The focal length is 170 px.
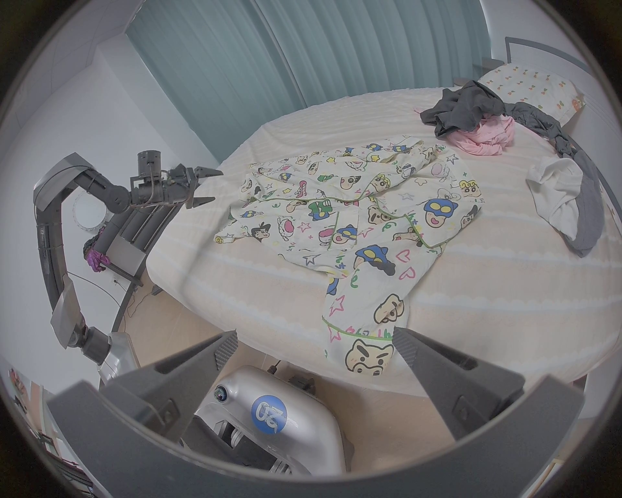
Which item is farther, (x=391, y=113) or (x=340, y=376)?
(x=391, y=113)

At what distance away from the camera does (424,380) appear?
0.189 ft

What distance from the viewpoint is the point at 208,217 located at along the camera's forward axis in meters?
0.531

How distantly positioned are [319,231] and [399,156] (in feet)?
0.855

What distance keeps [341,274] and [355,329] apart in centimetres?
7.1

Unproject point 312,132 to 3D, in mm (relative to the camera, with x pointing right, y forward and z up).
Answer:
(6, 642, 510)

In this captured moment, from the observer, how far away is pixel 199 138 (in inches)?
71.57

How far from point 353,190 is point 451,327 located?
0.277 metres

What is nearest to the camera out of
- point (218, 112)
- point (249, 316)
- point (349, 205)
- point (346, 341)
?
point (346, 341)

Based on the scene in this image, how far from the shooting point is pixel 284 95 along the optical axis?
1238mm

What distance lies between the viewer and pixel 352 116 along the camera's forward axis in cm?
61.9

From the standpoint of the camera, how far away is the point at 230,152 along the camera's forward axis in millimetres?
2003

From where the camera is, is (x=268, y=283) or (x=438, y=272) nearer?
(x=438, y=272)

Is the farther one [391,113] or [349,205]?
[391,113]

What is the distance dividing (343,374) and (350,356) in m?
0.074

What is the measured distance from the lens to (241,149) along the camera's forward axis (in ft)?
3.138

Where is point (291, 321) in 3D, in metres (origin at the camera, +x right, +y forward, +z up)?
(-0.028, 0.231, -0.104)

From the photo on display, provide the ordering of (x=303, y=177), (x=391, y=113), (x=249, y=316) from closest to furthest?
(x=249, y=316)
(x=303, y=177)
(x=391, y=113)

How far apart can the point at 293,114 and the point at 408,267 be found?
4.566 ft

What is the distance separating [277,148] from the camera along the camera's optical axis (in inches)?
25.97

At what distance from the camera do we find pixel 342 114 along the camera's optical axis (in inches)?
27.06

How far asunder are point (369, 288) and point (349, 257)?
0.175 ft

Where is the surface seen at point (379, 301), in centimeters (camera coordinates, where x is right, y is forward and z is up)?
(7.3, 16.6, -5.5)
